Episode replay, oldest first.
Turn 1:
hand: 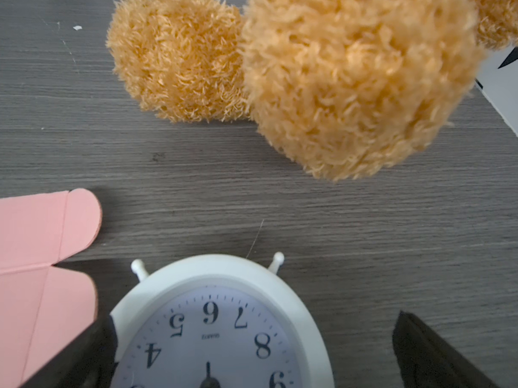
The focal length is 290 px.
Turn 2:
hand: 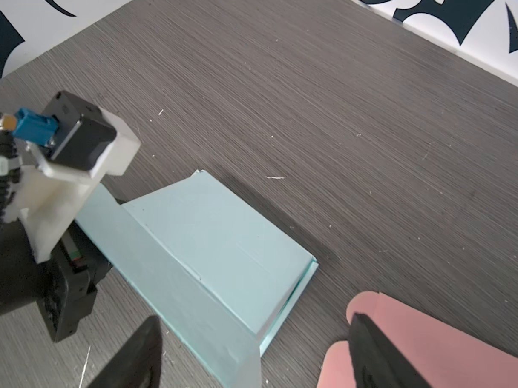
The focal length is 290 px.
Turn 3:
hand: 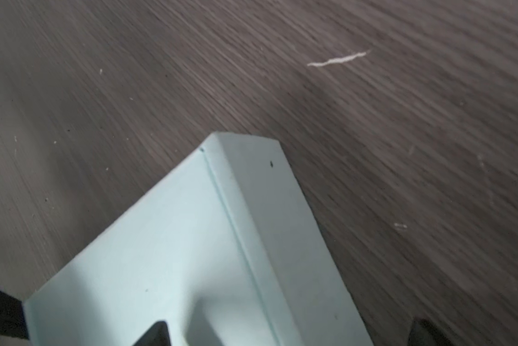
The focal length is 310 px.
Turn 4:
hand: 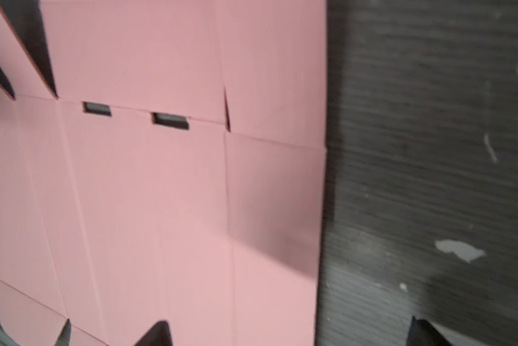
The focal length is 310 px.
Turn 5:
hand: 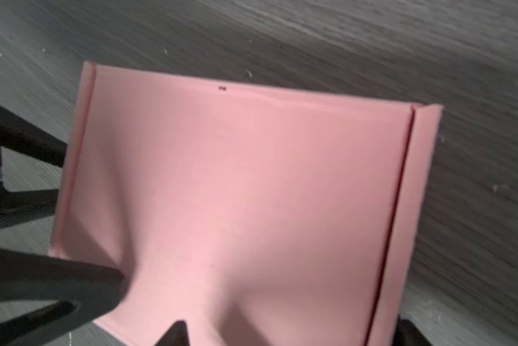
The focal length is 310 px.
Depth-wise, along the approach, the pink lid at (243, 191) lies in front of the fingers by 1.1 inches.
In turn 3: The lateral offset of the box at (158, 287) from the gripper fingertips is 1.8 inches left.
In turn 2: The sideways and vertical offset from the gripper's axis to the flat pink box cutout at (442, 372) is 6.5 inches right and 7.0 inches down.
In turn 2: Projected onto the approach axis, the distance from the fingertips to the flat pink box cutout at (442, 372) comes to 3.3 inches.
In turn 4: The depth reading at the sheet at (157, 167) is 5.1 inches.
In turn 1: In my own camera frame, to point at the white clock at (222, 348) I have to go down.
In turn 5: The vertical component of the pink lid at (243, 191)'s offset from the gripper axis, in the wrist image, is 1.2 inches up.
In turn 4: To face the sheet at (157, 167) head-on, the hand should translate 2.1 inches left and 1.1 inches up.
